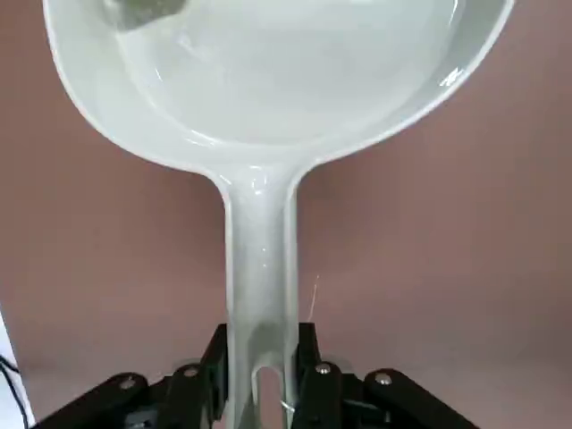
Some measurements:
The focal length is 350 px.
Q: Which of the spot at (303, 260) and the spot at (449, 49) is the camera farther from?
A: The spot at (303, 260).
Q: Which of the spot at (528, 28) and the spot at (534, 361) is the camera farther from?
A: The spot at (534, 361).
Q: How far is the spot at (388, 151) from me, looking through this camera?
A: It's 39.9 centimeters away.
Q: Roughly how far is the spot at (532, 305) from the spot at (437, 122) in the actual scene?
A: It's about 24.9 centimeters.
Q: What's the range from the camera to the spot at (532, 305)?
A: 41.4 centimeters or so.
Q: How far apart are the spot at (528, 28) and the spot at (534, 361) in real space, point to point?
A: I'd say 38.7 centimeters.
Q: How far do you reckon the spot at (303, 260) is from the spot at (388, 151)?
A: 16.7 centimeters
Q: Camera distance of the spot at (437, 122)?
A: Close to 38.6 centimeters.
